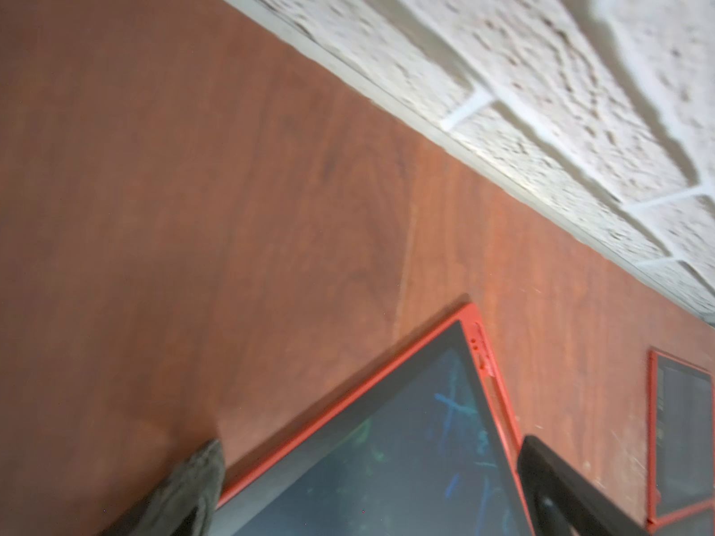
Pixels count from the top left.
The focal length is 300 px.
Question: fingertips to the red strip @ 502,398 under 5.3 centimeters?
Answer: No

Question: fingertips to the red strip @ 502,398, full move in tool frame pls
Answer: Right 7.2 centimeters, down 4.7 centimeters, forward 6.0 centimeters

